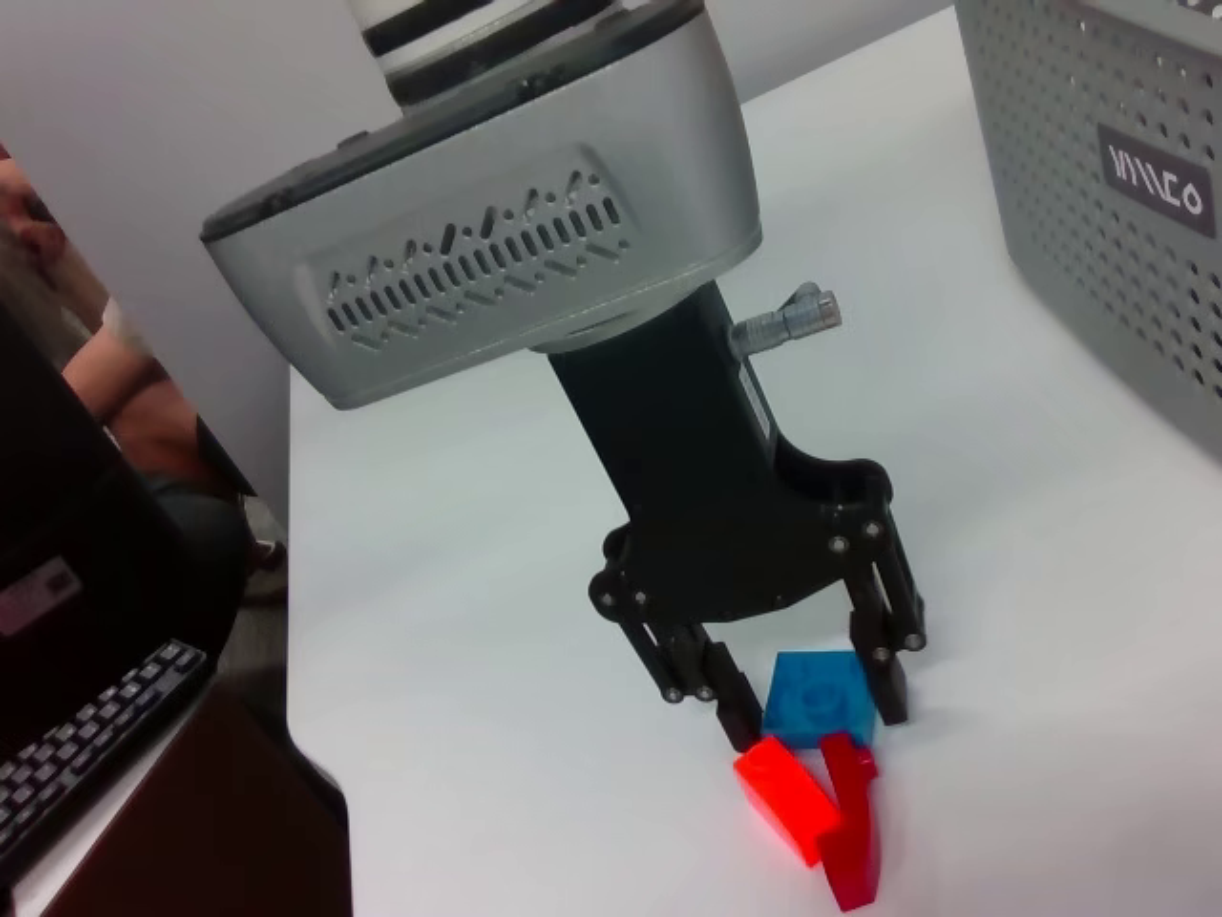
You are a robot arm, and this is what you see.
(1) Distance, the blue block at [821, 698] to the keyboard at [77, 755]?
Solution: 620 millimeters.
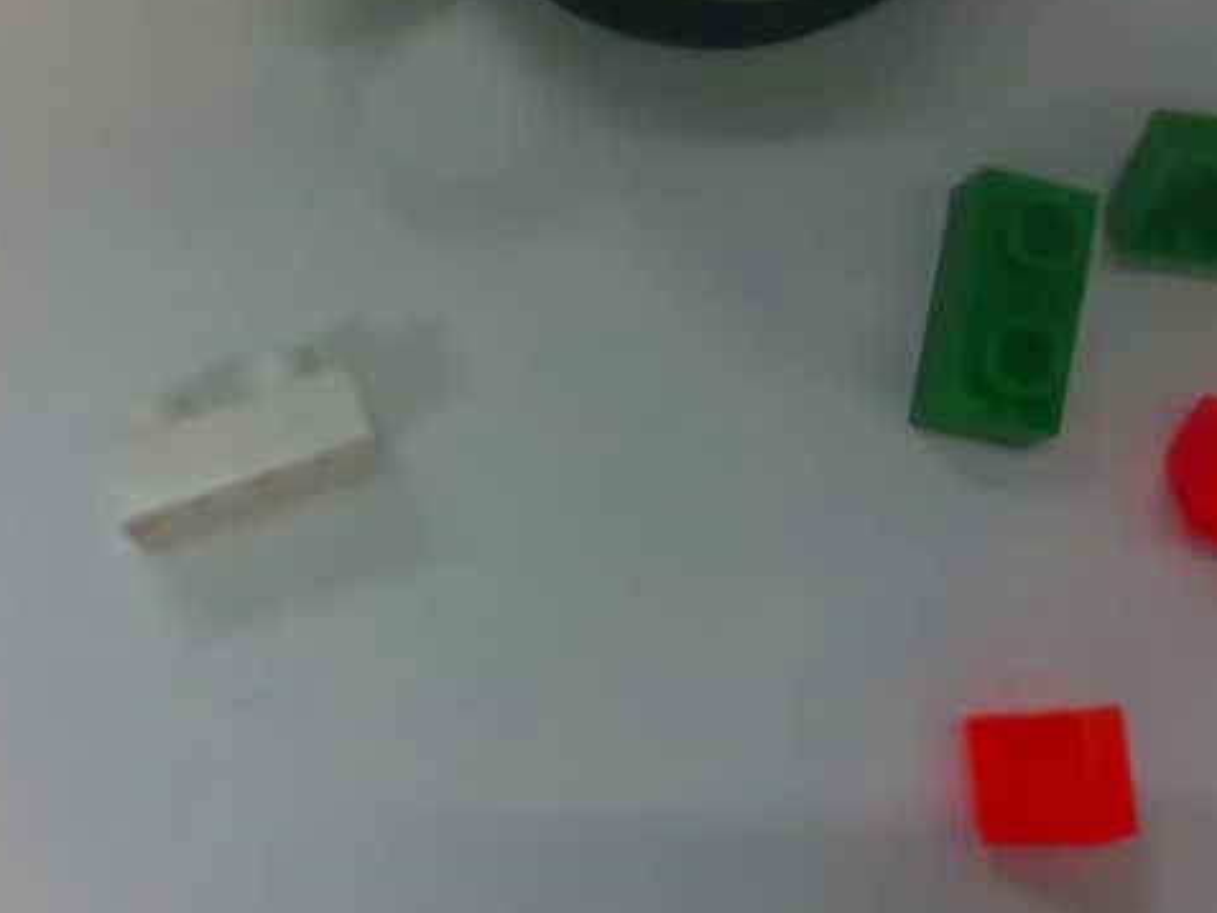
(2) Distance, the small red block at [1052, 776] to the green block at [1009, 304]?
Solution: 59 millimeters.
